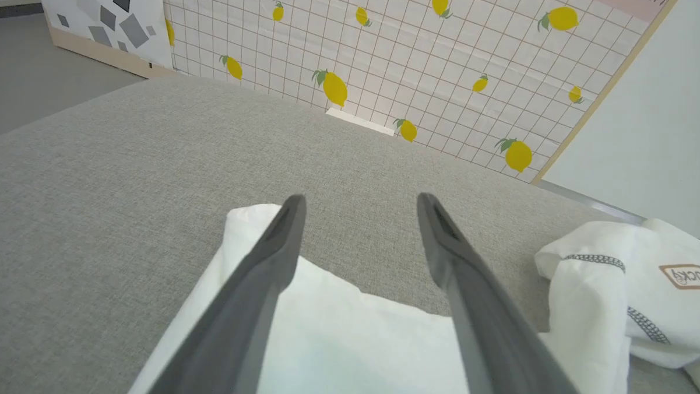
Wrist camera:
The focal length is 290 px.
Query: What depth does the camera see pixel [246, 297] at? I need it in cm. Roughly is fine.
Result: 7
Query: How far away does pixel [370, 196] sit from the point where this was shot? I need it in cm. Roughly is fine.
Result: 26
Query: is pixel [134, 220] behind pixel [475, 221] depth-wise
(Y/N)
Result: N
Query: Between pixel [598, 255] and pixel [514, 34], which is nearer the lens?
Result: pixel [598, 255]
